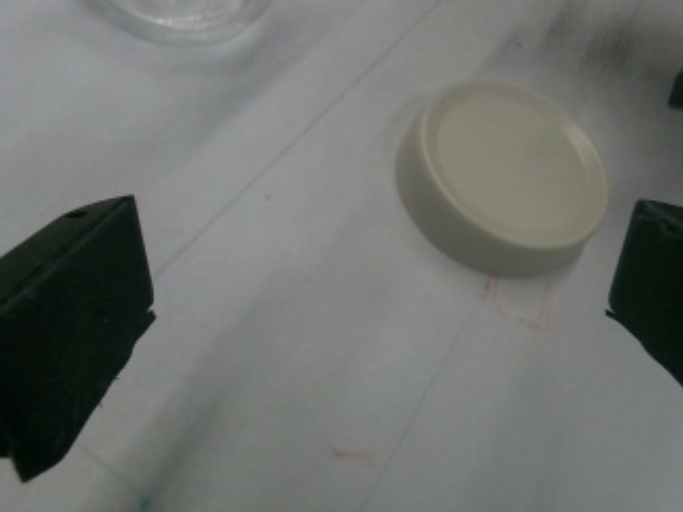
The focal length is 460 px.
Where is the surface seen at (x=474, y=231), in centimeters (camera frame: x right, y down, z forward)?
(4.7, -0.9, 16.2)

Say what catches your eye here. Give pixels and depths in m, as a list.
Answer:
- lid [502, 176]: 0.172 m

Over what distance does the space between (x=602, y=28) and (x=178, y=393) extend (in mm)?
297

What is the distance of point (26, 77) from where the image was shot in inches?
6.72

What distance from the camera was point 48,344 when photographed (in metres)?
0.062

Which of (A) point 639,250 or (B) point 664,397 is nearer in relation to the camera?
(A) point 639,250

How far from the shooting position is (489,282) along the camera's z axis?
172 mm

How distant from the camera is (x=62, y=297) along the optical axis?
0.065 m

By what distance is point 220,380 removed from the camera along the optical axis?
138 mm

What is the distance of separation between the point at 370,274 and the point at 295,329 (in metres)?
0.034

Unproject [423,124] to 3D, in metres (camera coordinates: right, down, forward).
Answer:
(0.031, -0.049, 0.173)

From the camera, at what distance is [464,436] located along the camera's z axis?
14.5cm

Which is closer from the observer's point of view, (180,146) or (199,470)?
(199,470)

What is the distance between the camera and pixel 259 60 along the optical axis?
19.8 centimetres

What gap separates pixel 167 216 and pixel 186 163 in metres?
0.023

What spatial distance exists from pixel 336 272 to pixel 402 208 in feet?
0.129

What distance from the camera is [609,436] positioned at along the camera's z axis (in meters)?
0.155

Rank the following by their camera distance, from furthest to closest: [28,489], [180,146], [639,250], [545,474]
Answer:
[180,146] → [545,474] → [28,489] → [639,250]
